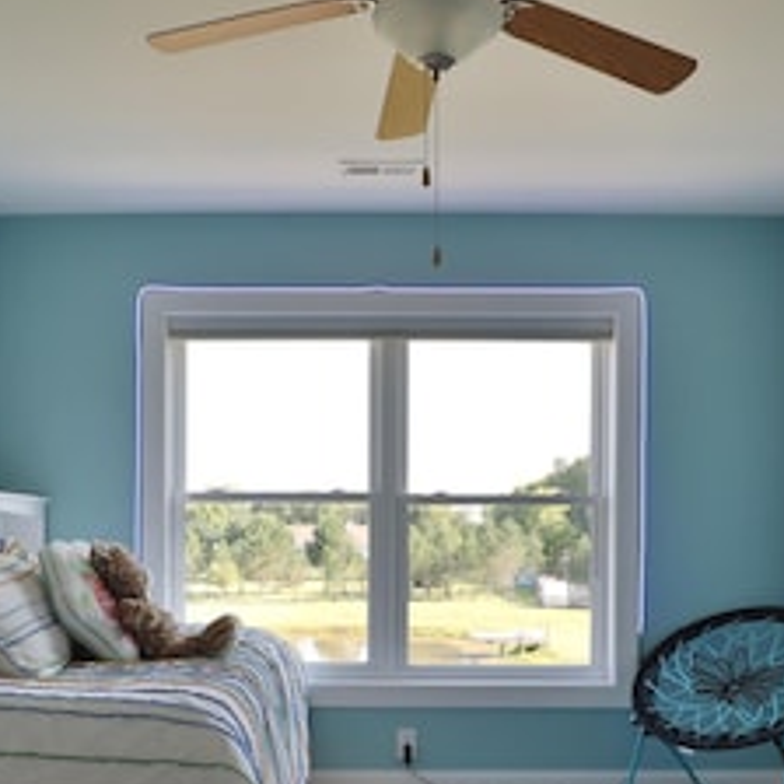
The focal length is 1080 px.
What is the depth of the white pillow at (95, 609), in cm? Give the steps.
Opposite edges: (56, 542), (109, 663)
True size ≈ 38.4 cm
Apparent size = √((109 - 56)² + (663 - 542)²) = 132 px
Depth = focal length · true size / apparent size = 1080 · 38.4 / 132 = 314.2 cm
